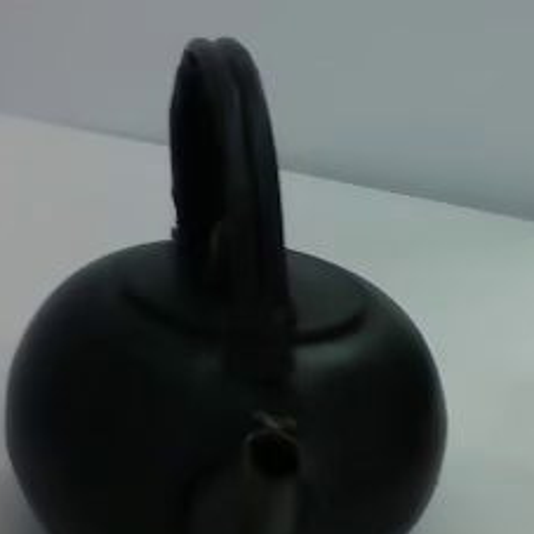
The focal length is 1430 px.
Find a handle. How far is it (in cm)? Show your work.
Location: (227, 187)
Opposite edges: (211, 44), (241, 367)
Size in pixels = √((241 - 211)² + (367 - 44)²) = 324 px
Physical size ≈ 8.8 cm
Distance from the camera = focal length × physical size / size in pixels = 1430 × 8.8 / 324 = 38.8 cm
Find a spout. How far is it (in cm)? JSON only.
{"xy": [248, 504], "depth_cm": 34.0}
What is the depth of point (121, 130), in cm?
83.6
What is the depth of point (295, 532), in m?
0.385
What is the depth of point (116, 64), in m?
0.815
